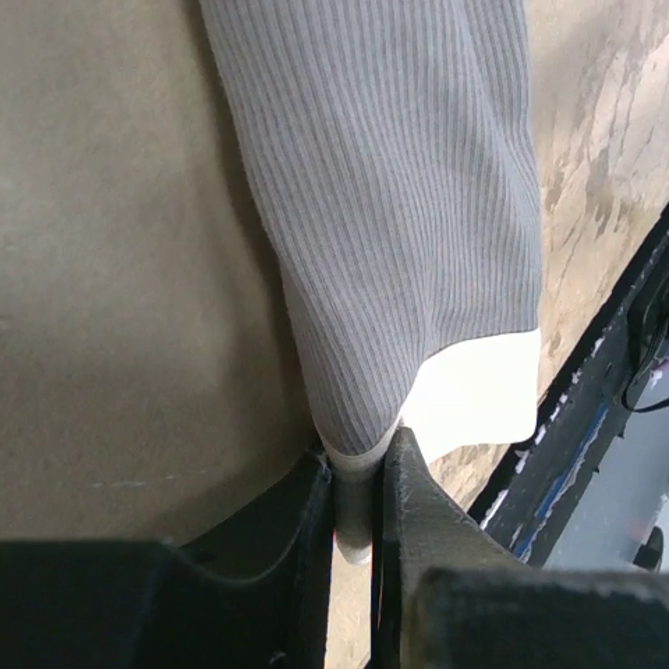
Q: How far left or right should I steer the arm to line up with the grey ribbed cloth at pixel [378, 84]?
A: Right 4 mm.
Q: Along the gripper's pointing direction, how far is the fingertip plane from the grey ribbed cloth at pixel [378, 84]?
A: 23 mm.
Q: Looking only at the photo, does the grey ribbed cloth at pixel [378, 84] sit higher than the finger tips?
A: Yes.
